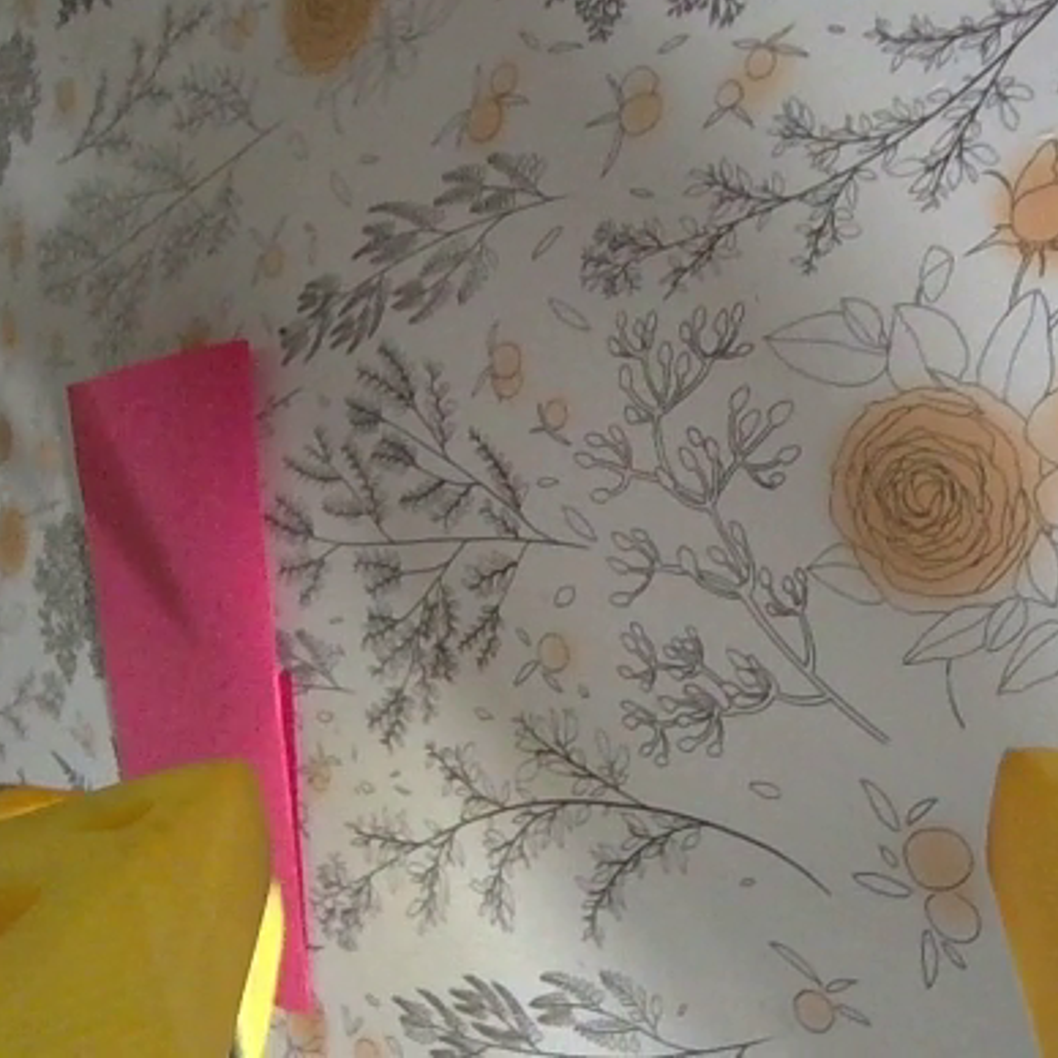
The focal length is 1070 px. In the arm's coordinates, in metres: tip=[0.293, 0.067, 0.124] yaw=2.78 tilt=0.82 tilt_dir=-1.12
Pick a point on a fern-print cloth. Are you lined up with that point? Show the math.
Fern-print cloth: at (835, 233)
Spot straight below the gripper: (1027, 650)
Offset right in the picture ≈ -0.032 m
Offset up in the picture ≈ 0.078 m
Picture right, in the arm's axes = (cos(yaw), sin(yaw)) = (cos(2.78), sin(2.78)) = (-0.935, 0.354)
Picture up, in the arm's axes = (-sin(yaw), cos(yaw)) = (-0.354, -0.935)
Move = offset right × picture right + offset up × picture up = -0.032 × (-0.935, 0.354) + 0.078 × (-0.354, -0.935) = (0.002, -0.084) m
Target = tip + move = (0.293, 0.067) + (0.002, -0.084) = (0.295, -0.017) m
Distance to move = √(0.002² + (-0.084)²) = 0.084 m
Lined up (within 0.02 m)? 0.084 ≥ 0.02, so no
